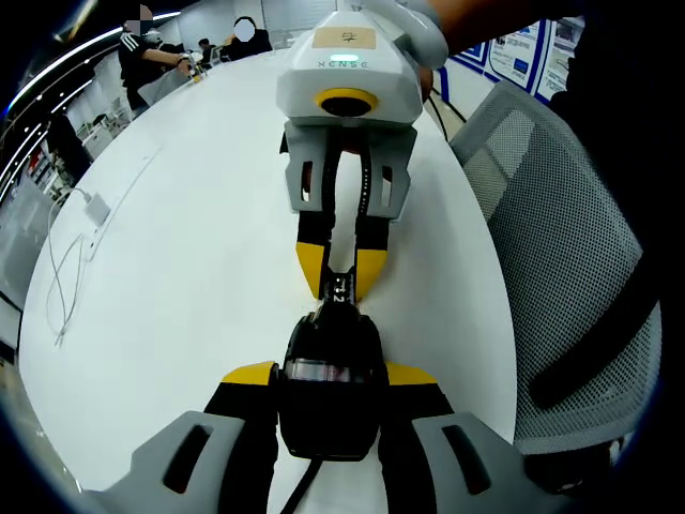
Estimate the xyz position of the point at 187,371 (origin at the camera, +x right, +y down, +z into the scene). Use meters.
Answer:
(-0.131, 0.097, 0.151)

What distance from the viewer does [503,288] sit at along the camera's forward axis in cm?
18.8

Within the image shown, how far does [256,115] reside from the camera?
37.5 cm

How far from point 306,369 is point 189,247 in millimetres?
208

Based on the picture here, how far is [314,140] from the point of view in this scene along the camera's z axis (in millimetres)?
134

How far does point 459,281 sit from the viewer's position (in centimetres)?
19.4

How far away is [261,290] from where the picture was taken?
0.190m

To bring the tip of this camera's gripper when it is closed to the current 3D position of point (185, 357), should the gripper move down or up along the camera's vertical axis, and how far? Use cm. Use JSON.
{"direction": "down", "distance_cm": 2.8}

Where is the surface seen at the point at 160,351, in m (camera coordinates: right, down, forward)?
(-0.171, 0.088, 0.156)

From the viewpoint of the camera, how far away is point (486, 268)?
0.200 metres

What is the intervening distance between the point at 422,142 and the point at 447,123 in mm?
2211

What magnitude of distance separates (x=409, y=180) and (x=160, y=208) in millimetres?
327

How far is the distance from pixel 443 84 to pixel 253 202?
130.79 inches

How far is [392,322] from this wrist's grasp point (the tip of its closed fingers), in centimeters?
7.5

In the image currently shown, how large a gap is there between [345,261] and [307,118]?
0.416 ft

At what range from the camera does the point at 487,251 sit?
210 millimetres

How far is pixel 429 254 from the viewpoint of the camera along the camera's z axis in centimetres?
20.8

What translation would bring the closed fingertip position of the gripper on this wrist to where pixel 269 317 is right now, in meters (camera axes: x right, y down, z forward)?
(-0.060, -0.011, 0.063)

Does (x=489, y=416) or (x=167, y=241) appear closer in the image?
(x=489, y=416)

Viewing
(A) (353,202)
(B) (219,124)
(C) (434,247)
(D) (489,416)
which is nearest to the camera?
(D) (489,416)

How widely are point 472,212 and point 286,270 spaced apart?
22.4cm

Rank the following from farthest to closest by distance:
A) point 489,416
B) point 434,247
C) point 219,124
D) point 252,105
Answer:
point 252,105, point 219,124, point 434,247, point 489,416

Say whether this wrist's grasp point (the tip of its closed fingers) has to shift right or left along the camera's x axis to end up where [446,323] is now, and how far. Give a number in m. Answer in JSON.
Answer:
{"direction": "right", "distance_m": 0.092}

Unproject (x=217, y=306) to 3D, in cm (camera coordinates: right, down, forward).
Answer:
(-10.8, 4.2, 18.2)

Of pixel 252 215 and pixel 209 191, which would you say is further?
pixel 209 191

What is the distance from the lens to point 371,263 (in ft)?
0.526
